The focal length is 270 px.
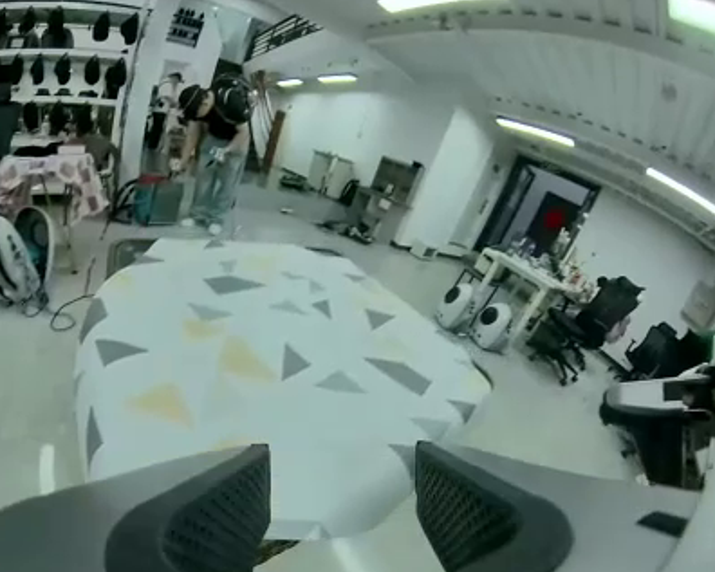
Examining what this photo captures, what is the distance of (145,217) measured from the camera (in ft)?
6.69

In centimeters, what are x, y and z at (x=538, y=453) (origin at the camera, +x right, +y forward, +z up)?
(120.3, 141.1, -106.3)

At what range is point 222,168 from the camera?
7.417ft

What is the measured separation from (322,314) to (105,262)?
6.052ft

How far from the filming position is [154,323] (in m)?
0.32

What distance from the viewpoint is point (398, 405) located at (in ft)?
1.18

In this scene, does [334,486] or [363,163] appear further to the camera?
[363,163]

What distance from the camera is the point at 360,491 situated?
234 millimetres

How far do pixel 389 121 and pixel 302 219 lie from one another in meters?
2.40

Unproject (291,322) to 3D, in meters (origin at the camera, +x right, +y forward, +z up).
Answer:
(-0.111, 0.448, -0.061)

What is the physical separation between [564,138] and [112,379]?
4614 mm

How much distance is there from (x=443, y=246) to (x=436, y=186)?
52.16 inches

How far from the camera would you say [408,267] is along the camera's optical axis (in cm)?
378.9

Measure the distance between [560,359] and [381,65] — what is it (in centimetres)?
522.6

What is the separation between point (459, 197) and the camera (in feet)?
15.87

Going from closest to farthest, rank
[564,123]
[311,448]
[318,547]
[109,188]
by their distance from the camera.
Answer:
[311,448] < [318,547] < [109,188] < [564,123]

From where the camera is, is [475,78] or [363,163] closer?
[475,78]

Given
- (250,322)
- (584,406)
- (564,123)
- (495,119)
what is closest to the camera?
(250,322)

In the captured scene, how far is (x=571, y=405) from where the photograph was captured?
2.12 m

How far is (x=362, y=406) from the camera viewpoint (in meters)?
0.34

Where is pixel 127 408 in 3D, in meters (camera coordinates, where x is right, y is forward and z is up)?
(-0.234, 0.207, -0.121)

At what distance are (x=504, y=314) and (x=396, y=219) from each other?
2.66m

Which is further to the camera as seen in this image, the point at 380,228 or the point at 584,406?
the point at 380,228
